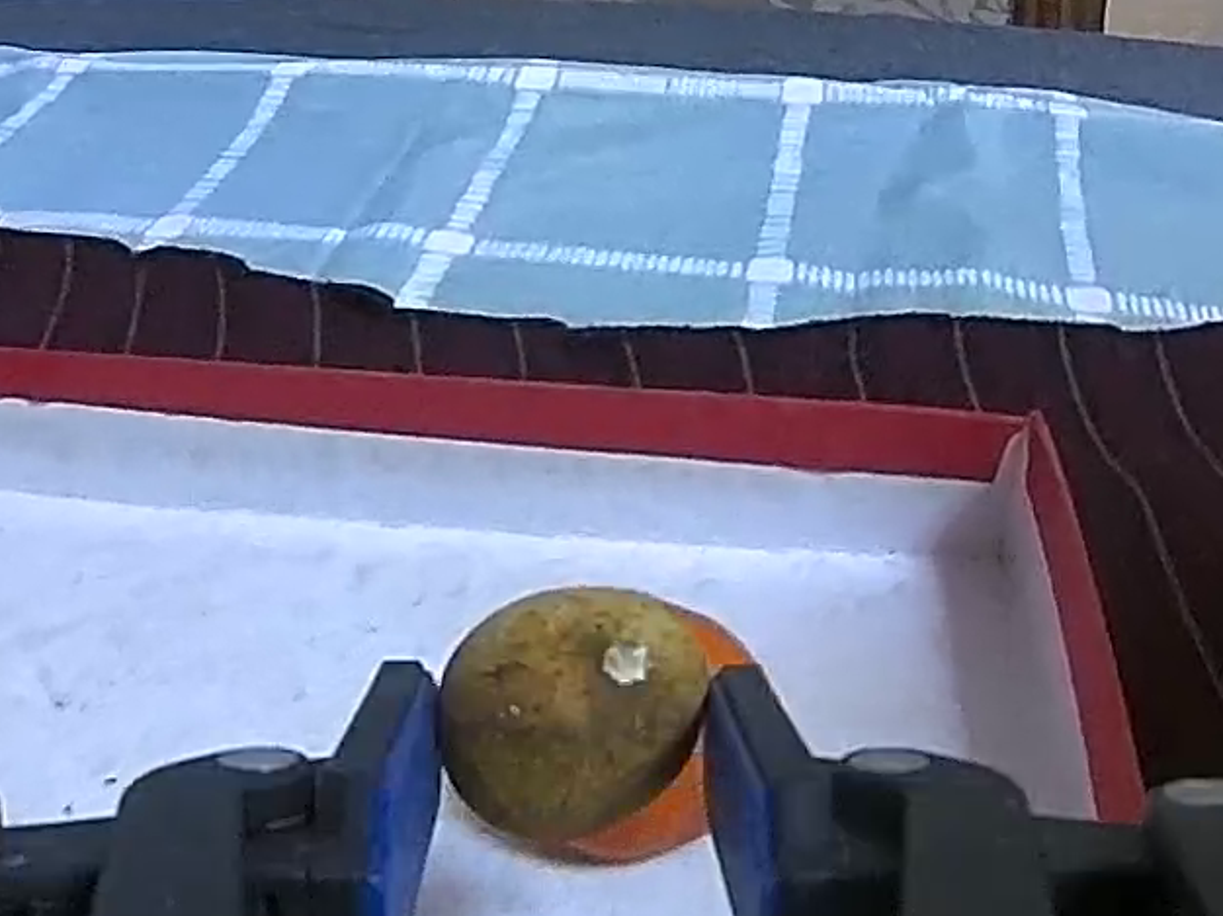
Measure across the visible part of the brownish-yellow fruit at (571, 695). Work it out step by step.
Physical span ≈ 2.4 cm
Edges: (517, 600), (637, 811)
Span in the image = √((637 − 517)² + (811 − 600)²) = 243 px
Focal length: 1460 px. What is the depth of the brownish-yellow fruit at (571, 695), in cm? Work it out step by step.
Depth = focal length × physical span ÷ span in the image = 1460 × 2.4 ÷ 243 = 14.4 cm
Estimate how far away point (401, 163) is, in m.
0.460
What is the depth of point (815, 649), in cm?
26.8
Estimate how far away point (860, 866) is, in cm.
9.4
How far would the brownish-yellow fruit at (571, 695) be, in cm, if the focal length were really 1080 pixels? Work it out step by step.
Depth = focal length × physical span ÷ span in the image = 1080 × 2.4 ÷ 243 = 10.7 cm
